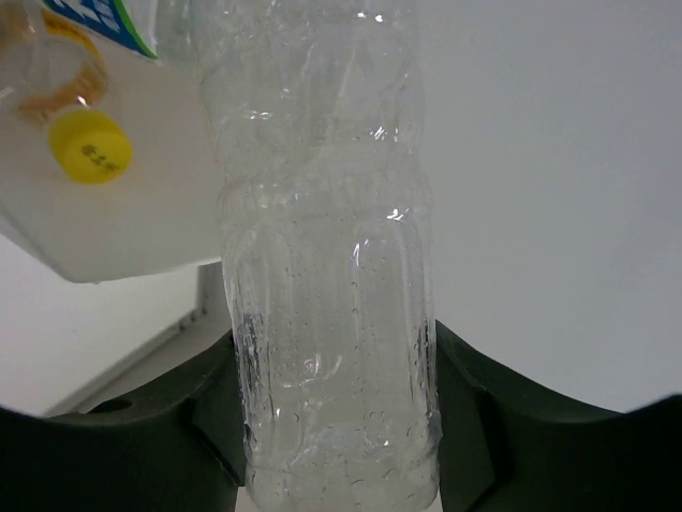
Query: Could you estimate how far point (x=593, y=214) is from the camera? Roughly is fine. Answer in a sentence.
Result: Its depth is about 20 in.
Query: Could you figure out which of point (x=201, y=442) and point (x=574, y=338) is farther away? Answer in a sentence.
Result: Point (x=574, y=338), it's more distant.
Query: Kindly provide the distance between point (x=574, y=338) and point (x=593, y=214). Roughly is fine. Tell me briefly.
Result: Just about 7 in.
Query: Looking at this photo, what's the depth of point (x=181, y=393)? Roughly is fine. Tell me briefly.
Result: 3 in, roughly.
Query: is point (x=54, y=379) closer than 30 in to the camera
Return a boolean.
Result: true
